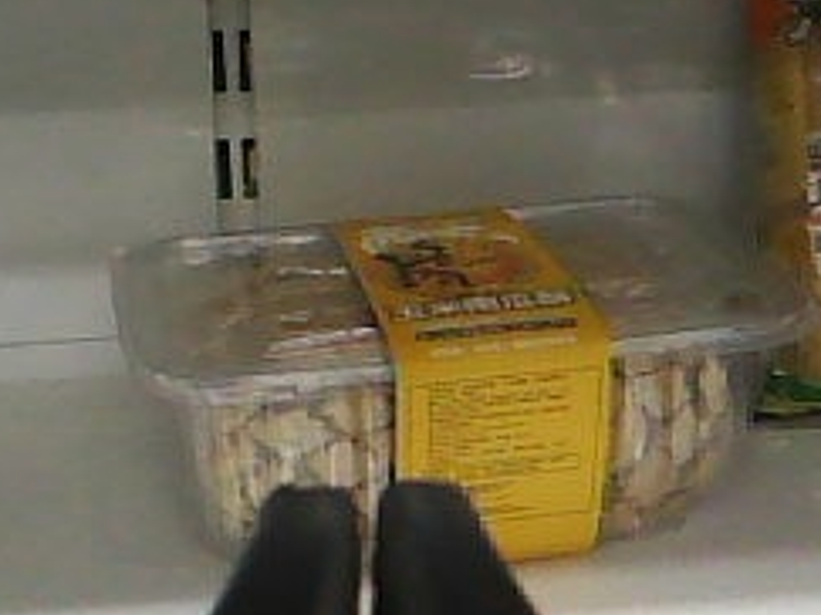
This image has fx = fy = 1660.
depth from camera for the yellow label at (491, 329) Somewhere near 0.555 m.
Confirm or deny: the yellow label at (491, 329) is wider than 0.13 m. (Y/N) N
